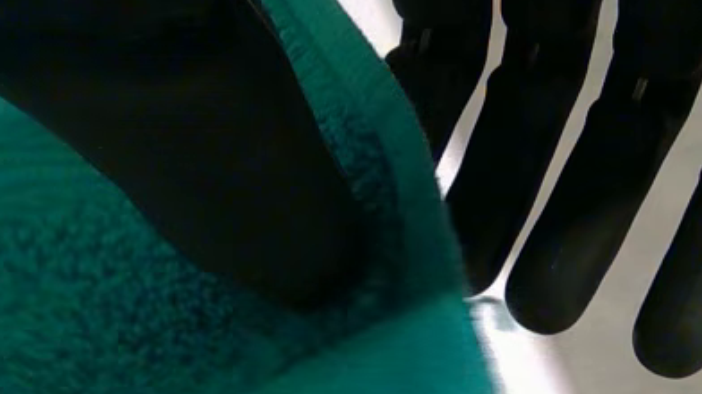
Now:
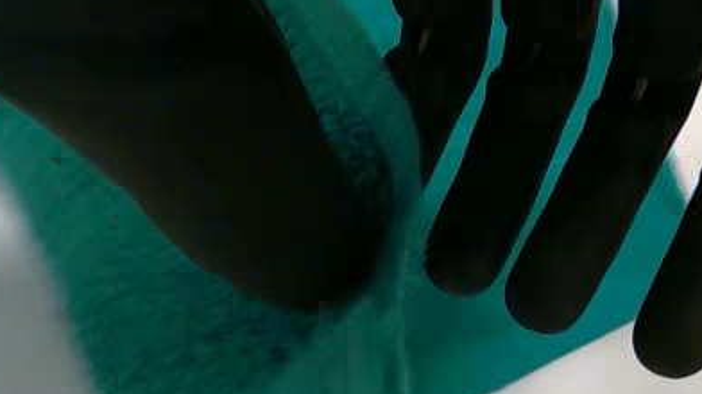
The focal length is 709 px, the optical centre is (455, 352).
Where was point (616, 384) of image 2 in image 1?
out of view
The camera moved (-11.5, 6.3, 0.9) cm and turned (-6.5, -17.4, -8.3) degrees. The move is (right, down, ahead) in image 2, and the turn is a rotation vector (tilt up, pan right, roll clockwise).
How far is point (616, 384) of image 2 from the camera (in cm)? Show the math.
Match in image 1: out of view, so can't triangulate
Estimated depth: about 30.6 cm
